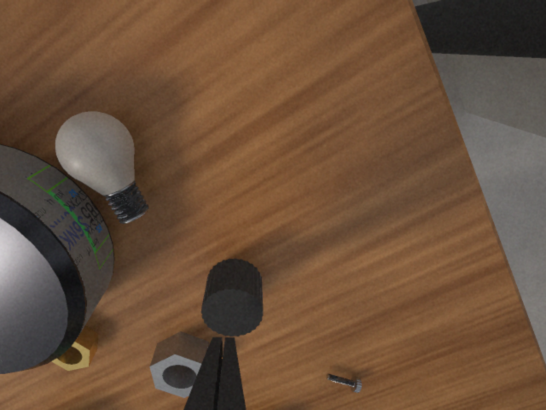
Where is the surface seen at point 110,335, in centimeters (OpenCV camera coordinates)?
(-8.0, 6.4, 15.8)

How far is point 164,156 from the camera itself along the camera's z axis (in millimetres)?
122

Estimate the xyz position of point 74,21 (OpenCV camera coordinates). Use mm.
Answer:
(-63, -58, 101)

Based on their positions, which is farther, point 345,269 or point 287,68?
point 345,269

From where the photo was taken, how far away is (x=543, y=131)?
718mm

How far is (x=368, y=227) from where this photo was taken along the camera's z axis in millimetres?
139

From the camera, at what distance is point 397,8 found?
106mm

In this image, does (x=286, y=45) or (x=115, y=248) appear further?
(x=115, y=248)

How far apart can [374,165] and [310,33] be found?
5.1cm

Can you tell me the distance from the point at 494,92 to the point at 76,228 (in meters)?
0.930

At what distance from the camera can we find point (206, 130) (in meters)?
0.118

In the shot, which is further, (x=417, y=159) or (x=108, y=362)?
(x=108, y=362)

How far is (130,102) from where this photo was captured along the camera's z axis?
0.370 feet

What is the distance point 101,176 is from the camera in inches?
4.00

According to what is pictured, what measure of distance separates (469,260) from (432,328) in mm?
39

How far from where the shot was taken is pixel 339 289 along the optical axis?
6.00 inches

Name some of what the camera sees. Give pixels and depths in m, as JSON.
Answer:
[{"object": "nut", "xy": [177, 354], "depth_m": 0.147}, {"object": "bulb", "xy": [102, 161], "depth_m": 0.098}, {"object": "cap", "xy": [233, 298], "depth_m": 0.126}, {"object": "bolt", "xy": [351, 382], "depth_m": 0.173}]

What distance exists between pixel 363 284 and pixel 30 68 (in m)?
0.152
